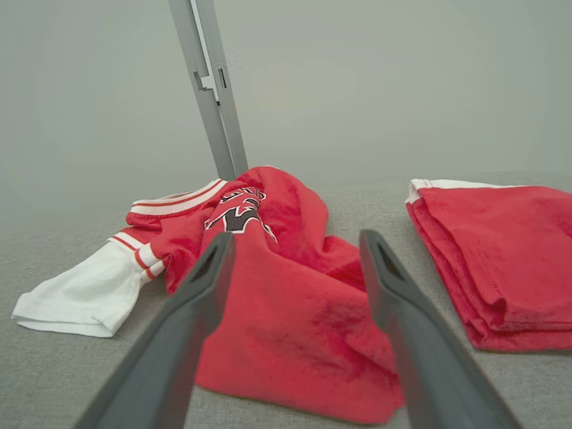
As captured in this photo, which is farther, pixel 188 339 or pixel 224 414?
pixel 224 414

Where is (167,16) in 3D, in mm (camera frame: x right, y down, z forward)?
(-227, -378, 587)

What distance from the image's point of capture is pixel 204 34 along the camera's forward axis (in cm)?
59.4

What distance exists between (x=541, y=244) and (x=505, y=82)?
0.528 m

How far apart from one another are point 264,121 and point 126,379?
656mm

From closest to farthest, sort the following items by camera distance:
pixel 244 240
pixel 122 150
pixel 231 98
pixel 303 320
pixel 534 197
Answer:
pixel 303 320 < pixel 244 240 < pixel 534 197 < pixel 231 98 < pixel 122 150

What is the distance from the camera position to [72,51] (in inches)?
24.62

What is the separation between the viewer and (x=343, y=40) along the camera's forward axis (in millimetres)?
586

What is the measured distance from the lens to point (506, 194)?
28.3 cm

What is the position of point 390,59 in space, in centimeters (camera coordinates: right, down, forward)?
(20.0, -29.8, 59.8)

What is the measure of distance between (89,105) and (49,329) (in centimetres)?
59.4

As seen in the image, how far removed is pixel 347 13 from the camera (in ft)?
1.844

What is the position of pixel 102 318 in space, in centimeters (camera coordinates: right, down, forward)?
(-14.1, 8.0, 23.6)

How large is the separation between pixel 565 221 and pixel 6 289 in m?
0.531

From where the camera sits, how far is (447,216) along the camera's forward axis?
26.3cm

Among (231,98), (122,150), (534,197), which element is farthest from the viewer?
(122,150)

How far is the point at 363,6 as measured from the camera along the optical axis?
556 mm

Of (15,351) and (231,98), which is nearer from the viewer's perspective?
(15,351)

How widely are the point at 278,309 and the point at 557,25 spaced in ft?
2.433

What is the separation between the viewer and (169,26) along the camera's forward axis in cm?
59.5

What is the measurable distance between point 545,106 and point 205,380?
78.9 centimetres

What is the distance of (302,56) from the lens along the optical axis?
60.3cm

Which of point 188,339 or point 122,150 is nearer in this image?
point 188,339
